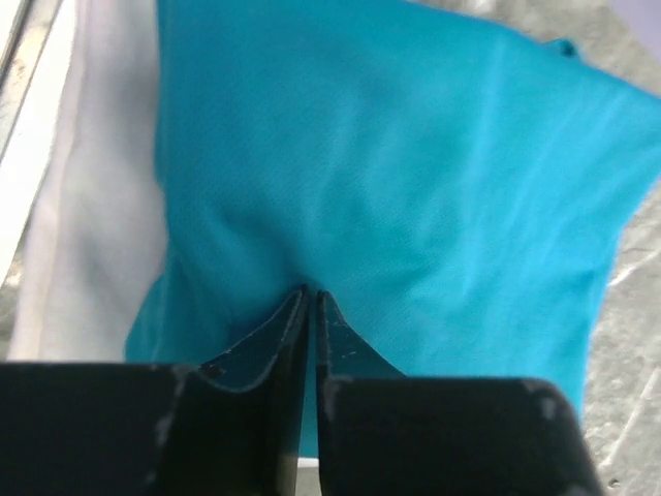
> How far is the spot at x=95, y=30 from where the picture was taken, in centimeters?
approximately 13.2 cm
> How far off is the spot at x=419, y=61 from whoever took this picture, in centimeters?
approximately 15.1 cm
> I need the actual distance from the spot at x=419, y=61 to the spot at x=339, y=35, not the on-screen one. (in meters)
approximately 0.033 m
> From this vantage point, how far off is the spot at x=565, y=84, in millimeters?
approximately 180 mm
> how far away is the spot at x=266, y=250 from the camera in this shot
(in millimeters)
approximately 144 mm
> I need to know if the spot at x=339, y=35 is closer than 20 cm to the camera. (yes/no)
yes
